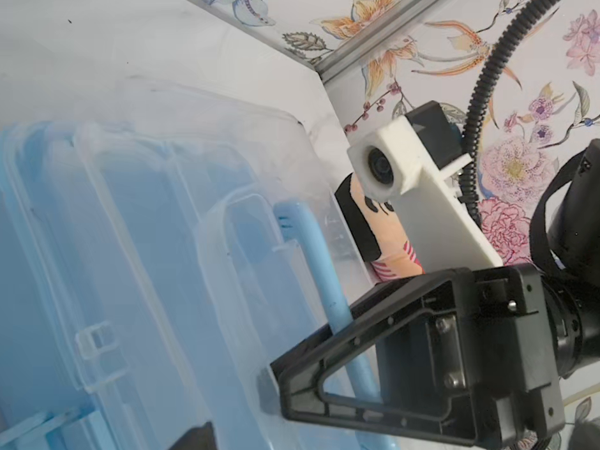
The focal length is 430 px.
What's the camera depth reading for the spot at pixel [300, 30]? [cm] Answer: about 71.6 cm
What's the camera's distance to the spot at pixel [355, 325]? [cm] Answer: about 17.0 cm
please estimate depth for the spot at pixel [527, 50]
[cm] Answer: about 64.5 cm
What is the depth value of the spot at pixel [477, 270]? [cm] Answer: about 18.3 cm
